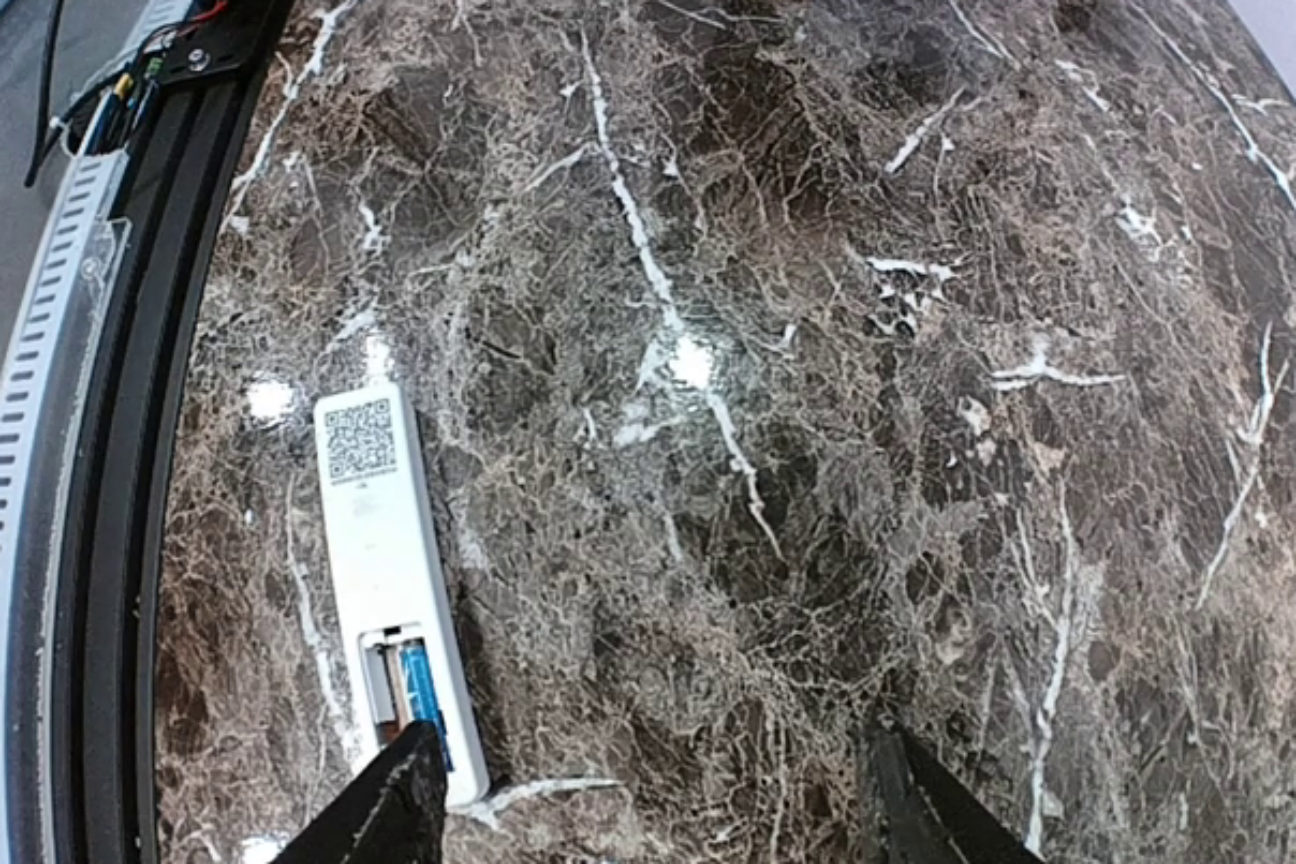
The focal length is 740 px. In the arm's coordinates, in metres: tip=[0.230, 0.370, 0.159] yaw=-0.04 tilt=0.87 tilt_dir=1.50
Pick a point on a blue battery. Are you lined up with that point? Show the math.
Blue battery: pixel (419, 684)
Going straight down, the gripper lands at: (636, 721)
Gap right in the image ≈ -0.069 m
Gap up in the image ≈ 0.009 m
Image right, in the arm's axes = (cos(yaw), sin(yaw)) = (cos(-0.04), sin(-0.04)) = (0.999, -0.040)
Image up, in the arm's axes = (-sin(yaw), cos(yaw)) = (0.040, 0.999)
Move = gap right · image right + gap up · image up = -0.069 · (0.999, -0.040) + 0.009 · (0.040, 0.999) = (-0.069, 0.012) m
Goal = tip + move = (0.230, 0.370) + (-0.069, 0.012) = (0.161, 0.382) m
Length of the move = √((-0.069)² + 0.012²) = 0.070 m
Lined up (within 0.02 m)? 0.070 ≥ 0.02, so no
